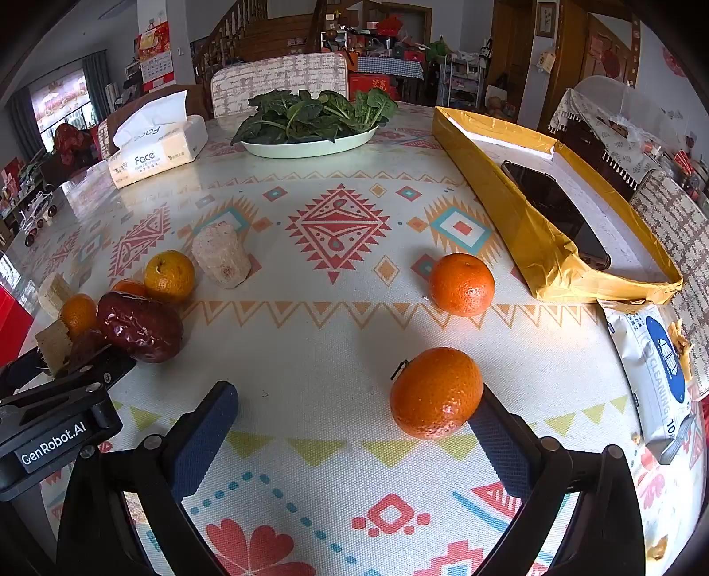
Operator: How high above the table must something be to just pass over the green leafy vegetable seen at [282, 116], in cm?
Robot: approximately 6.3cm
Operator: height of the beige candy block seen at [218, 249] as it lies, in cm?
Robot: approximately 3.2cm
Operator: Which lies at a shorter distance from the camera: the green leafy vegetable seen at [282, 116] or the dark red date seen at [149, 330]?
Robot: the dark red date
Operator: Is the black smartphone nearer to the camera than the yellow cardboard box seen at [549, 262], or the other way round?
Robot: the yellow cardboard box
